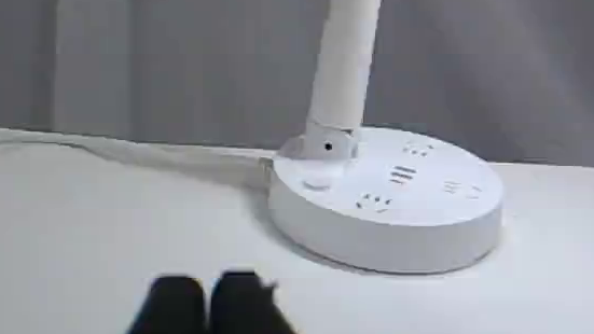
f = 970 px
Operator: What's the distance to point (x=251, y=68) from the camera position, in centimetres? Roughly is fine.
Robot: 141
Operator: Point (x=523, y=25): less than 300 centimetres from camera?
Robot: Yes.
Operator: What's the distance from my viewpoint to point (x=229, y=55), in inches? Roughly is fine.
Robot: 55
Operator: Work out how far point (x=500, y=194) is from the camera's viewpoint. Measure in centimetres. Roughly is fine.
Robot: 61
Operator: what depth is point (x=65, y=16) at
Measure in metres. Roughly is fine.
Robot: 1.33
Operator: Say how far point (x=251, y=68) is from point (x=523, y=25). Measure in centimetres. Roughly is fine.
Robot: 41
